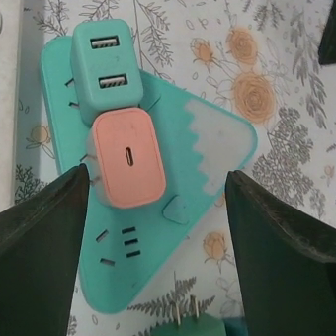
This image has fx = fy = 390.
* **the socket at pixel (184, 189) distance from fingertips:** 0.070 m
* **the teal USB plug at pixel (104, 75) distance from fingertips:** 0.051 m
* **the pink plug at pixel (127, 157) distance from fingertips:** 0.025 m
